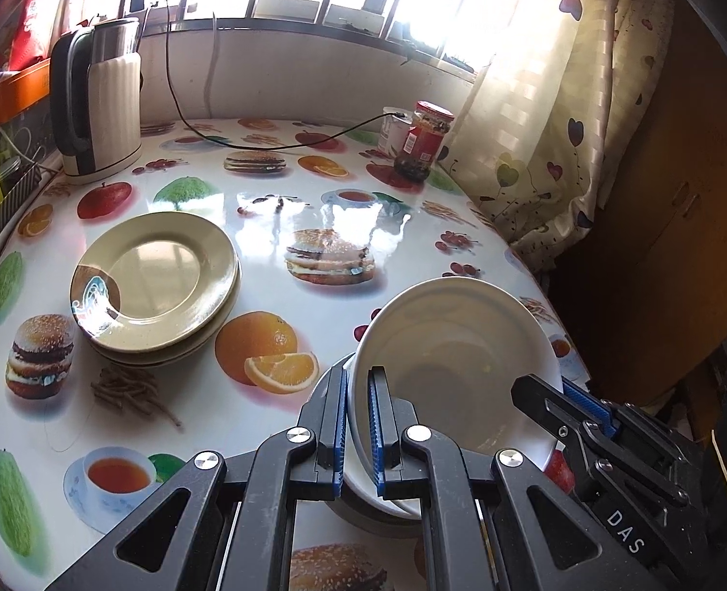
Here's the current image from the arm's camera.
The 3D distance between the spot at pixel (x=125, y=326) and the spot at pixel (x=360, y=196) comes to 33 cm.
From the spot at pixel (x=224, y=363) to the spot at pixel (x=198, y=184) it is 25 cm.
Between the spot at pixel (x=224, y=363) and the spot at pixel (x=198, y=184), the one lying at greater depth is the spot at pixel (x=198, y=184).
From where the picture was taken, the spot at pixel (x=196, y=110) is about 46 cm away.
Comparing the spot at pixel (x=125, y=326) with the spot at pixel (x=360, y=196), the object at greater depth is the spot at pixel (x=360, y=196).
